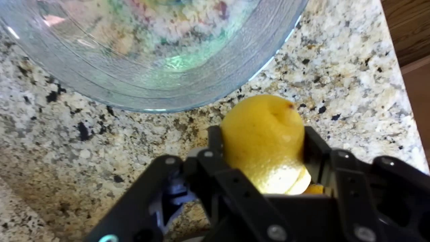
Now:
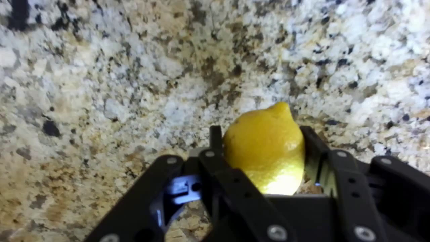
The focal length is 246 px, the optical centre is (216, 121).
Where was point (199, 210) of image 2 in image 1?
hidden
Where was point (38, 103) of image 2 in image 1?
[107, 169]
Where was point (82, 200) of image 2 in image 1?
hidden
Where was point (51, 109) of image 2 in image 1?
[114, 169]
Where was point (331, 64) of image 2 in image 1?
[234, 99]
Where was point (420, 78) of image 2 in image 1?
[283, 88]
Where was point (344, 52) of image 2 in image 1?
[238, 92]
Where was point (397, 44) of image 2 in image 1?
[262, 78]
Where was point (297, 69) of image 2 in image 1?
[219, 108]
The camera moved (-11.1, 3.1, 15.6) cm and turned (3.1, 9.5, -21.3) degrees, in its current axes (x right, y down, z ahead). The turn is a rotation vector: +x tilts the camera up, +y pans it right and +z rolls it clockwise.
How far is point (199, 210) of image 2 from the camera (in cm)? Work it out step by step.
Same point in image 1: hidden, so can't triangulate
Estimated depth ≈ 23.6 cm
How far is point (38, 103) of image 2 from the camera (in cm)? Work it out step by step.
Same point in image 1: (107, 169)
Lens distortion: small
Without the rotation = (107, 169) rotated by (-3.1, -9.5, 21.3) degrees = (39, 132)
Disparity in y = 132 − 103 = 29 px
Pixels from centre = 132 − 121 = 11 px
Depth = (focal length × move down − pixels from centre × move ahead) ÷ disparity = (246 × 3.1 − 11 × 15.6) ÷ 29 = (762.6 − 171.6) ÷ 29 = 591 ÷ 29 = 20.4 cm
